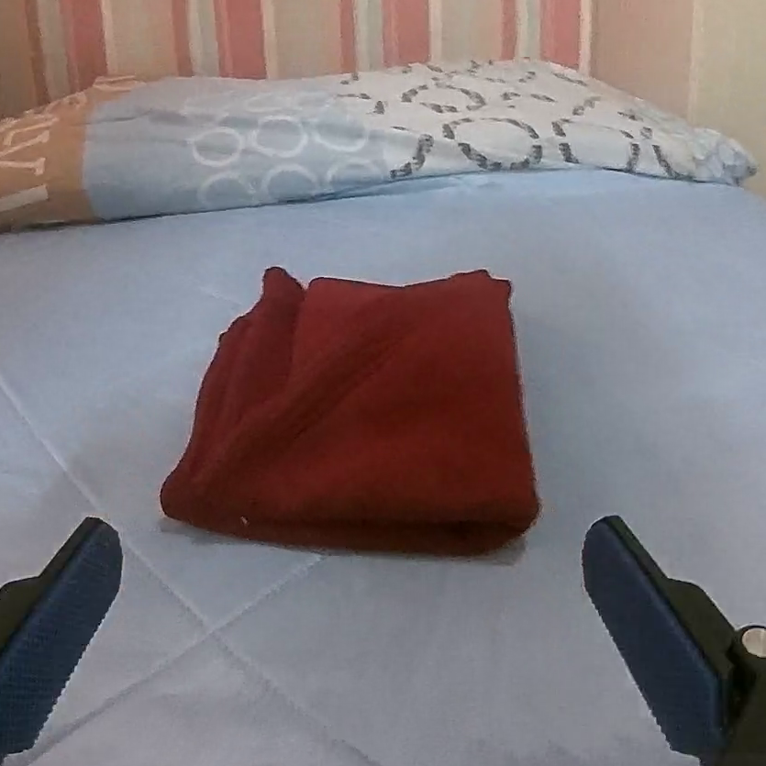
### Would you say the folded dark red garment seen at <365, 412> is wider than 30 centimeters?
No.

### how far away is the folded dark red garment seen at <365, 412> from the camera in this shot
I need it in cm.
34.7 centimeters, roughly.

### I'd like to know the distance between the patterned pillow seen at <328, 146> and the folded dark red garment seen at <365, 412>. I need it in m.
Approximately 0.628 meters.

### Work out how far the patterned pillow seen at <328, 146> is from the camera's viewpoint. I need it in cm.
Maybe 85.0 centimeters.

